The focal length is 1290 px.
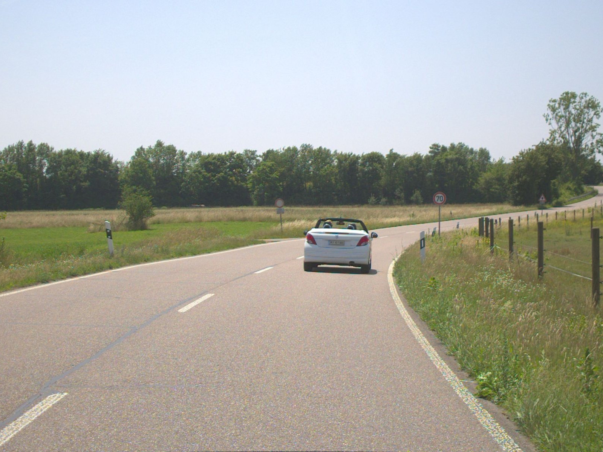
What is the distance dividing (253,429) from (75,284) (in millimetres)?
15887

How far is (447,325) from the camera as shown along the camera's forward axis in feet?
52.4

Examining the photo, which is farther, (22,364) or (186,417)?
(22,364)

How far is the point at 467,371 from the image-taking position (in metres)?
12.1

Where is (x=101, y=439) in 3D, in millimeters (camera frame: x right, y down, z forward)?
(-1295, 1377, 8366)

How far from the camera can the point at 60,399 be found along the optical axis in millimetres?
9973

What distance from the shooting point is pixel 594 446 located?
7346 millimetres

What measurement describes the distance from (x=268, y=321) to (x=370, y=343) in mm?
2938

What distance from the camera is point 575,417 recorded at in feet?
27.3

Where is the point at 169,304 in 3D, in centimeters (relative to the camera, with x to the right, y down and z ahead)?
(-200, 120, 1964)

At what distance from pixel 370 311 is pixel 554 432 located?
438 inches

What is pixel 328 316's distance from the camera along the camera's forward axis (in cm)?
1805

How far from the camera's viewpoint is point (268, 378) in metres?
11.4

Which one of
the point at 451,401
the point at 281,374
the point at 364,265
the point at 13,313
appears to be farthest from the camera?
the point at 364,265

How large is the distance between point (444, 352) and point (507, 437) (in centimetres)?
510

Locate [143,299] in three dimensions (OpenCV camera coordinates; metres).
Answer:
(-2.50, 1.15, 20.40)

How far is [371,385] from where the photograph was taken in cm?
1106

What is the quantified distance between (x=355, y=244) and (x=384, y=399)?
2135 centimetres

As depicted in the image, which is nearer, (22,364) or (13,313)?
(22,364)

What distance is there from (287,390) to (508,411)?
6.28 ft

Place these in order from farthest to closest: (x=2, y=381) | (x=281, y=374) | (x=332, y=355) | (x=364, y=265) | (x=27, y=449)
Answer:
(x=364, y=265), (x=332, y=355), (x=281, y=374), (x=2, y=381), (x=27, y=449)

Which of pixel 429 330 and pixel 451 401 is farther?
pixel 429 330

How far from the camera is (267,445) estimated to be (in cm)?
830
